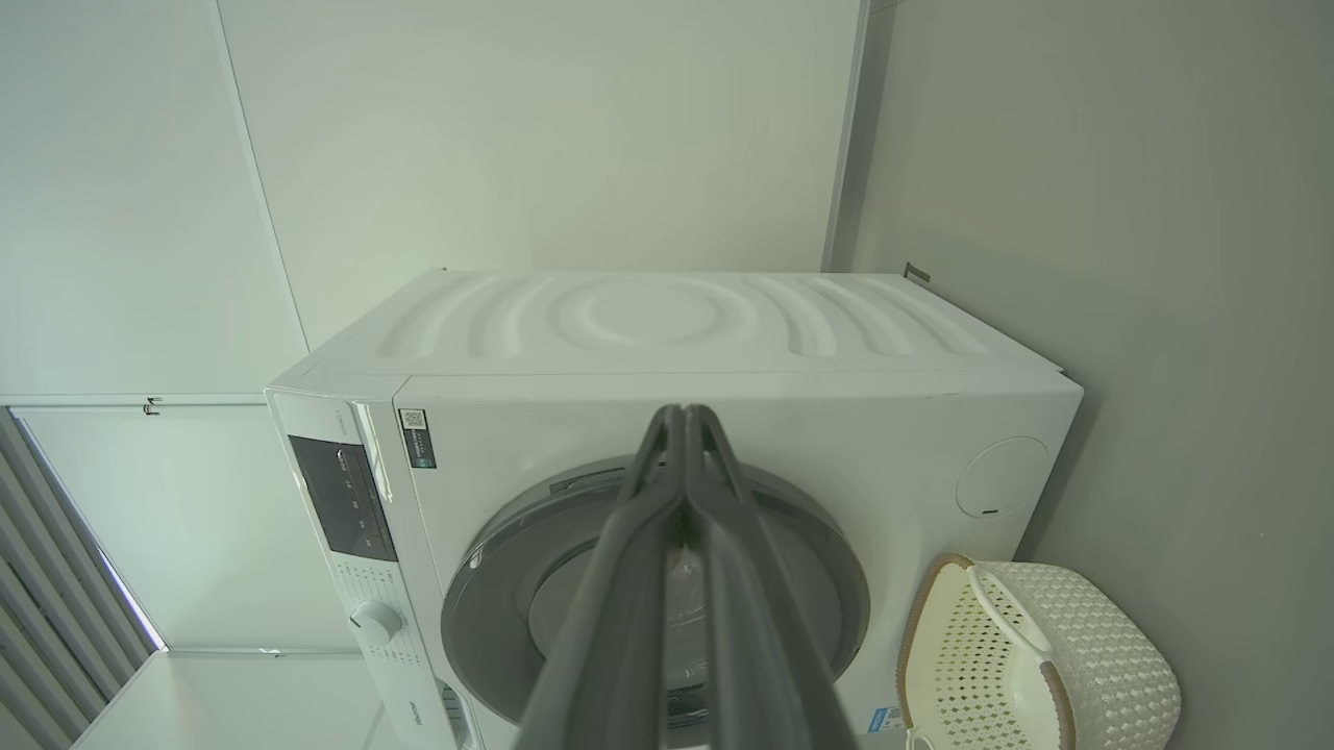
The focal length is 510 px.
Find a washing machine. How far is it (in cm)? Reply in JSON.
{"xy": [465, 413], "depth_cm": 45.3}
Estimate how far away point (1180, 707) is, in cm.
43.3
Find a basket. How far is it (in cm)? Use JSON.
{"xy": [1095, 699], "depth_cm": 41.0}
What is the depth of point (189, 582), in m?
1.406
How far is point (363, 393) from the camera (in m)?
0.448
